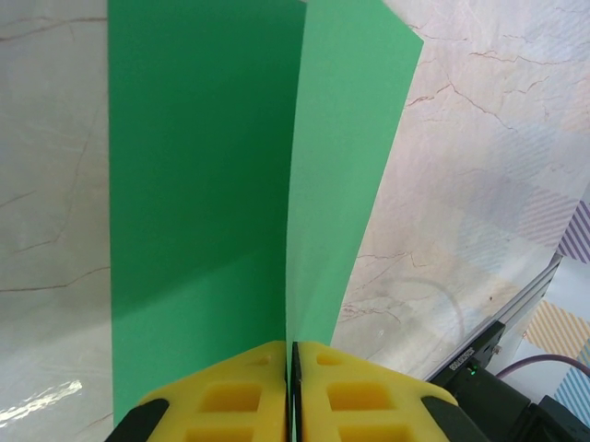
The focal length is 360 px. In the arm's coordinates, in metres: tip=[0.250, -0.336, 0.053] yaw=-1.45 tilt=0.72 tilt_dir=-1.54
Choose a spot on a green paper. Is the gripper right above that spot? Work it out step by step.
Green paper: at (204, 71)
Going straight down, the gripper lands at: (219, 291)
Gap right in the picture ≈ 0.003 m
Gap up in the picture ≈ 0.066 m
Picture right, in the arm's axes = (cos(yaw), sin(yaw)) = (cos(-1.45), sin(-1.45)) = (0.121, -0.993)
Picture up, in the arm's axes = (-sin(yaw), cos(yaw)) = (0.993, 0.121)
Move = gap right × picture right + gap up × picture up = 0.003 × (0.121, -0.993) + 0.066 × (0.993, 0.121) = (0.066, 0.005) m
Goal = tip + move = (0.250, -0.336) + (0.066, 0.005) = (0.316, -0.331) m
Length of the move = √(0.066² + 0.005²) = 0.066 m
Lined up (within 0.02 m)? 0.066 ≥ 0.02, so no
